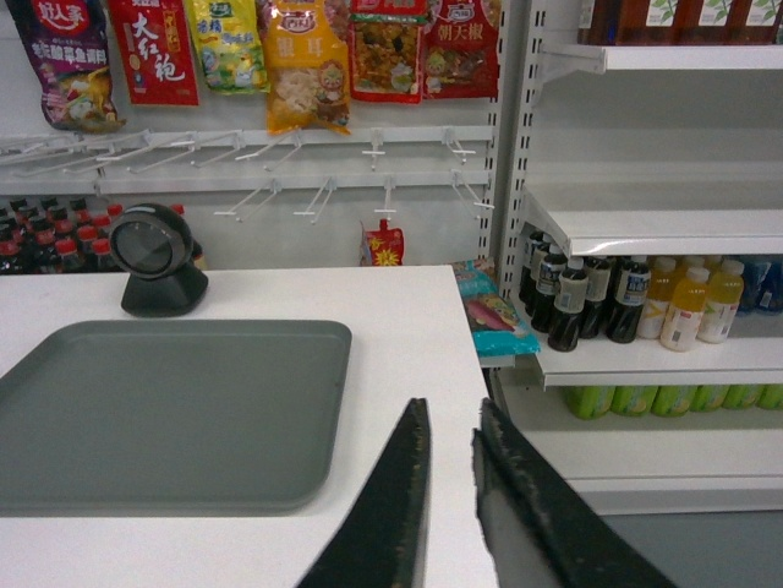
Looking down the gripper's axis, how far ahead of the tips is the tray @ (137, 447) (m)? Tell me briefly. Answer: The along-axis distance from the fingertips to the tray @ (137, 447) works out to 0.229 m.
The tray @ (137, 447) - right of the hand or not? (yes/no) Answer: No
